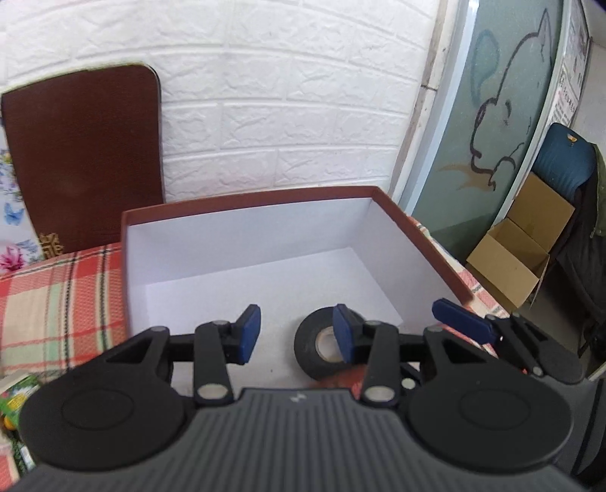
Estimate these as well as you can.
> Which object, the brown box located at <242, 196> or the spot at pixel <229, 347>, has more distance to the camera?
the brown box located at <242, 196>
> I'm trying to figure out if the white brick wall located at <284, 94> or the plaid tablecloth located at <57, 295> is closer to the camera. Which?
the plaid tablecloth
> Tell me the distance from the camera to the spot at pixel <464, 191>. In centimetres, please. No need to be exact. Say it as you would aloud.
eighty-one centimetres
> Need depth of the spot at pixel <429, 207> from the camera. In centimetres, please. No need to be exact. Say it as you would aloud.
seventy-five centimetres
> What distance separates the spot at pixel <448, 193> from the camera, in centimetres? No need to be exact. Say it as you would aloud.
seventy-six centimetres
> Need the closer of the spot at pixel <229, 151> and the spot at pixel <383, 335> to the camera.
the spot at pixel <383, 335>
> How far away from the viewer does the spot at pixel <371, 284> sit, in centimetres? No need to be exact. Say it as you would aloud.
thirty-six centimetres
